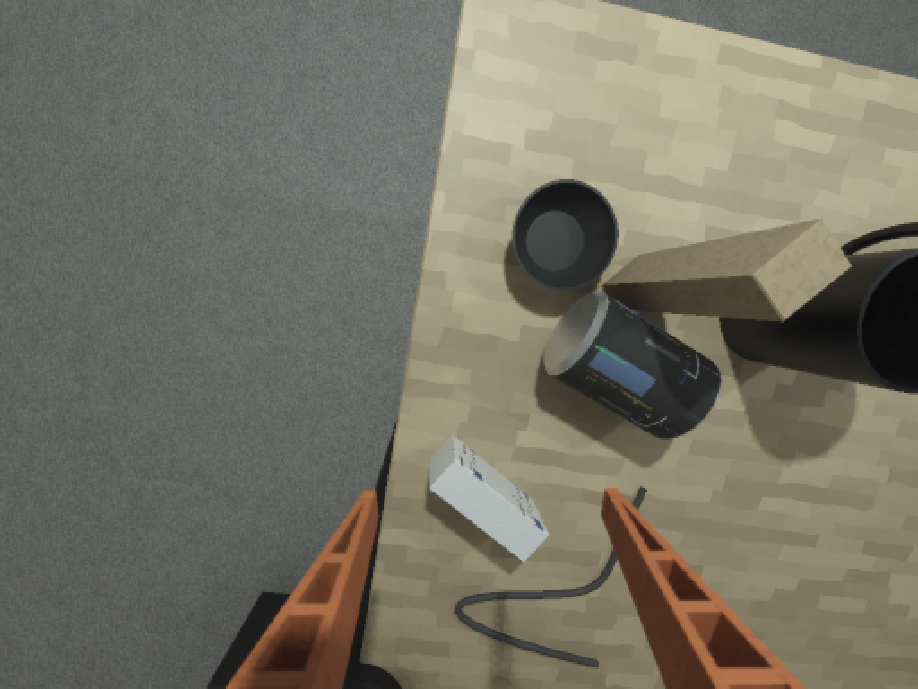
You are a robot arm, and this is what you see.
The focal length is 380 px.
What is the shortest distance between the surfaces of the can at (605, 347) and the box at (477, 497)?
0.094 meters.
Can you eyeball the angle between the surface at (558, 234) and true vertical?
90°.
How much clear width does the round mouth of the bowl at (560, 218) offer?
0.077 meters.
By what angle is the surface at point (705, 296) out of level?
90°.
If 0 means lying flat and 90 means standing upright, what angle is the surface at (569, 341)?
89°.
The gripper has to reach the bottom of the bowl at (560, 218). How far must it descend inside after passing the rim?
0.025 meters.
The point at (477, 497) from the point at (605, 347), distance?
0.146 meters.
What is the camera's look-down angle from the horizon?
82°.
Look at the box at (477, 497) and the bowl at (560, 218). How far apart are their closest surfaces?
0.145 meters.
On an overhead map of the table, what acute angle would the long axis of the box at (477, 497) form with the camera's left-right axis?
41°.
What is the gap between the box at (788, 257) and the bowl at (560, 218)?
0.016 meters.
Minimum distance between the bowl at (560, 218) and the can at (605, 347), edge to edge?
0.007 meters.
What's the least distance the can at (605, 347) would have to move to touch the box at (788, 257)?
0.005 meters.
